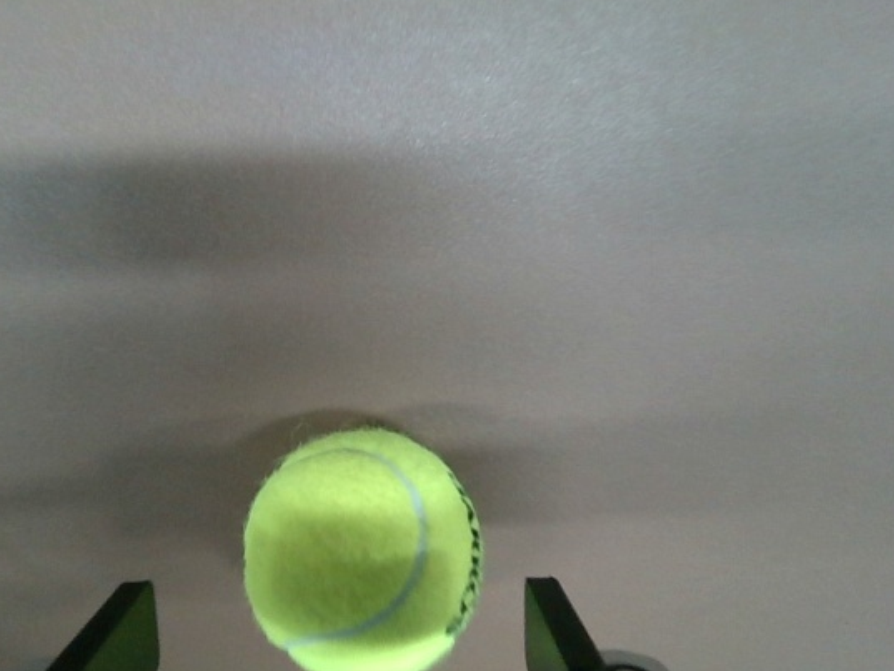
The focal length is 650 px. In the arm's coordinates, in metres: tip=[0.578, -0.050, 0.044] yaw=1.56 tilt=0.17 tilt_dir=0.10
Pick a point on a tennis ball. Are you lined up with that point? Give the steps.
Tennis ball: pixel (363, 545)
Where the gripper would land: (340, 595)
Gap right in the image ≈ 0.006 m
Gap up in the image ≈ 0.019 m
Image right, in the arm's axes = (cos(yaw), sin(yaw)) = (cos(1.56), sin(1.56)) = (0.011, 1.000)
Image up, in the arm's axes = (-sin(yaw), cos(yaw)) = (-1.000, 0.011)
Move = gap right × image right + gap up × image up = 0.006 × (0.011, 1.000) + 0.019 × (-1.000, 0.011) = (-0.019, 0.006) m
Goal = tip + move = (0.578, -0.050) + (-0.019, 0.006) = (0.559, -0.044) m
Distance to move = √((-0.019)² + 0.006²) = 0.01992 m
Lined up (within 0.02 m)? 0.01992 < 0.02, so yes
